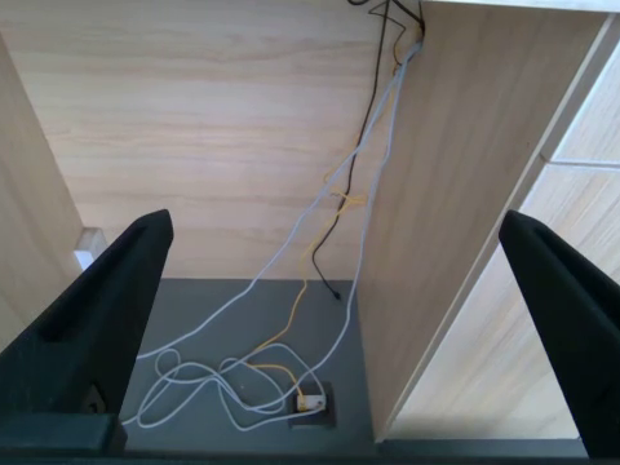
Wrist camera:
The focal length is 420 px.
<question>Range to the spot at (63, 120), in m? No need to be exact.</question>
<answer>approx. 0.87 metres</answer>
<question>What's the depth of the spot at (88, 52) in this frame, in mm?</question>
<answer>approx. 782 millimetres</answer>
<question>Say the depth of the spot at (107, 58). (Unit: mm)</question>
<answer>approx. 790 millimetres</answer>
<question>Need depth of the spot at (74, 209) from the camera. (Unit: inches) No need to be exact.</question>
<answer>approx. 40 inches</answer>
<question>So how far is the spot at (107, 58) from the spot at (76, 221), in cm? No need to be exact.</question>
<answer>approx. 41 centimetres</answer>
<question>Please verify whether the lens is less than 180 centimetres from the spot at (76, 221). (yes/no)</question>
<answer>yes</answer>
